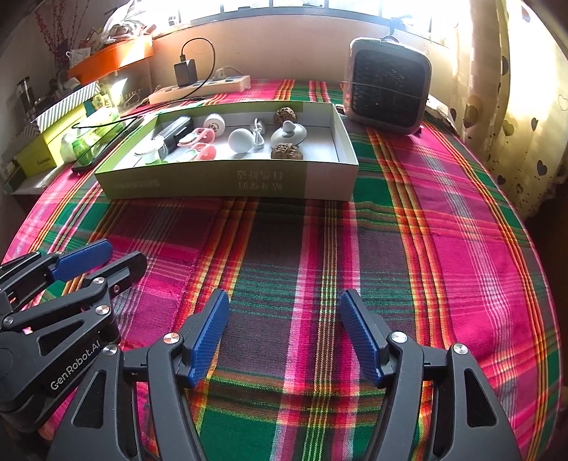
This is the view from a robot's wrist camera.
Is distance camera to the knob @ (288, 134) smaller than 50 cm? yes
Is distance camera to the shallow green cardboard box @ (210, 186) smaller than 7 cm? no
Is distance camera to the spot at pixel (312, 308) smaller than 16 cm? yes
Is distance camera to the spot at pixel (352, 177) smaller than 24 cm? yes
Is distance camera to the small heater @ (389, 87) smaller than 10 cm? no
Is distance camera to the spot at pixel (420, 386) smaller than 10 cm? yes
